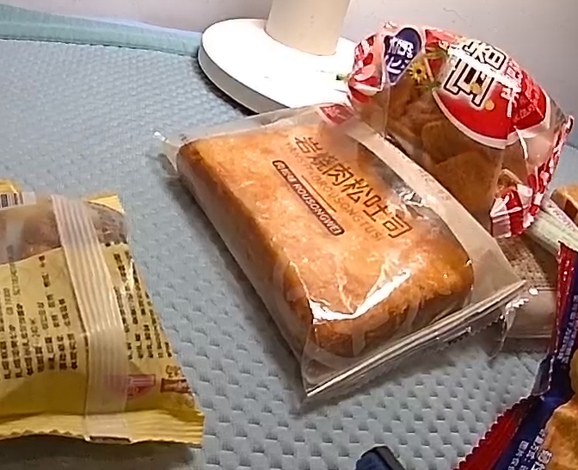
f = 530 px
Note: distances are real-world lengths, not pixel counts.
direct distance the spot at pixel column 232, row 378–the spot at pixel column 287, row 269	4cm.
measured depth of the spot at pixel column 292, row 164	21cm.
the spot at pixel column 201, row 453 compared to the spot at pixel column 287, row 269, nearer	The spot at pixel column 201, row 453.
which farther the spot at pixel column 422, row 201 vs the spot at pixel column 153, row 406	The spot at pixel column 422, row 201.
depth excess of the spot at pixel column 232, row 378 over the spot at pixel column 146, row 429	4cm.
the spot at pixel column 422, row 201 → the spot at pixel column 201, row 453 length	12cm.
